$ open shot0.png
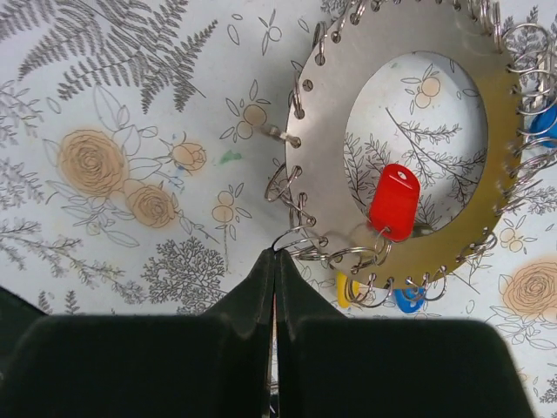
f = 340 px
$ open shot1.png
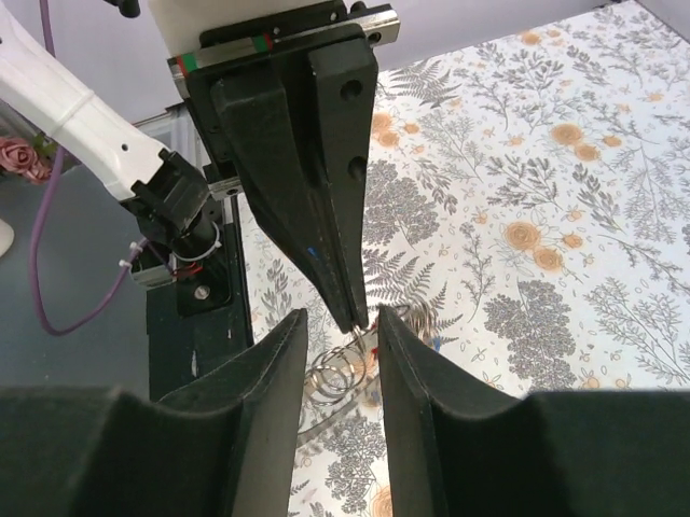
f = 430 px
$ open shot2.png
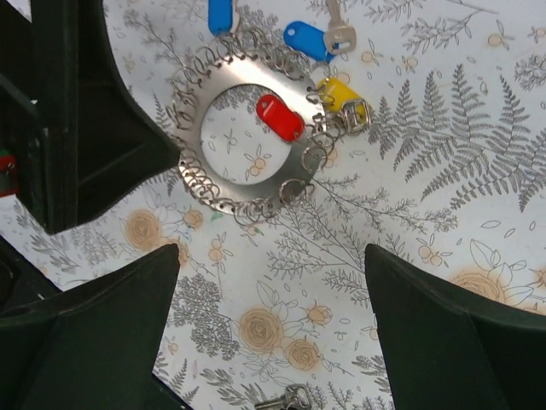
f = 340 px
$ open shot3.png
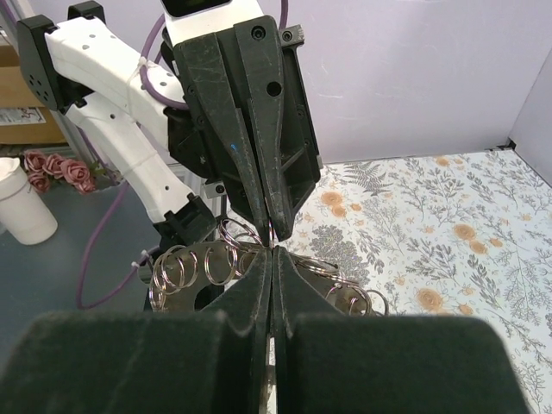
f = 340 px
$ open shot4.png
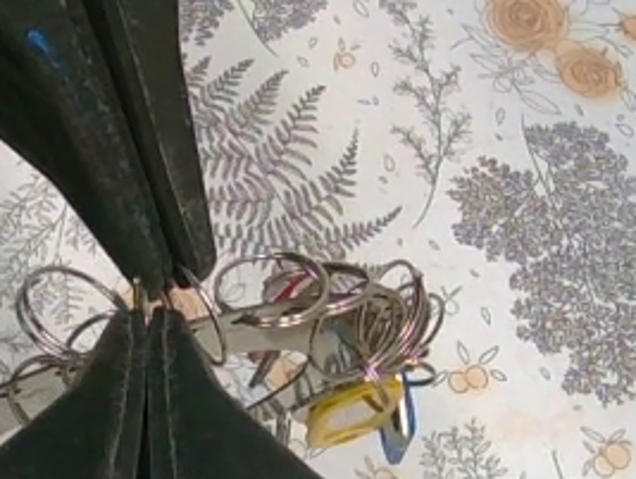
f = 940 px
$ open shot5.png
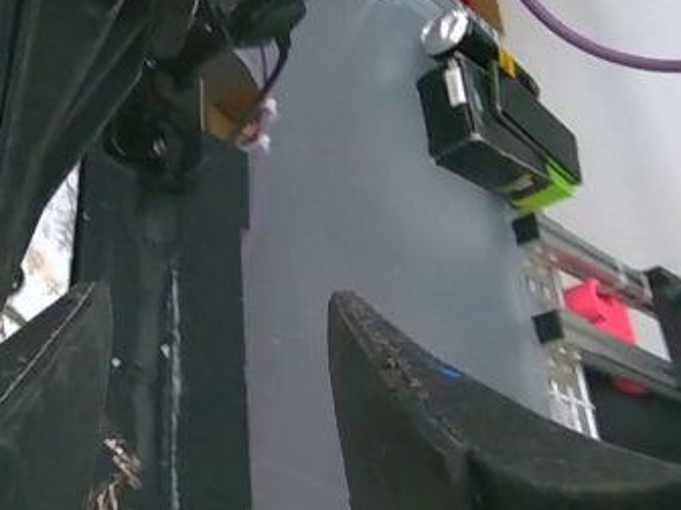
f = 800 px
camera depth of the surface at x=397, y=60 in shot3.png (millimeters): 717
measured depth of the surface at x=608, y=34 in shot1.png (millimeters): 664
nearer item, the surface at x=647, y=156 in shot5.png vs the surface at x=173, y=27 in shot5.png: surface at x=173, y=27 in shot5.png
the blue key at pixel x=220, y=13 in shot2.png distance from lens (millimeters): 288
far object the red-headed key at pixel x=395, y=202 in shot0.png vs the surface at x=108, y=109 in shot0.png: surface at x=108, y=109 in shot0.png
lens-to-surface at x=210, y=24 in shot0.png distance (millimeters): 170
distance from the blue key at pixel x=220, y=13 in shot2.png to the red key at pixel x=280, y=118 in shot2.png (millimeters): 108
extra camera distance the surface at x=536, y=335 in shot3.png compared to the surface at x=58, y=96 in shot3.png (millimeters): 85
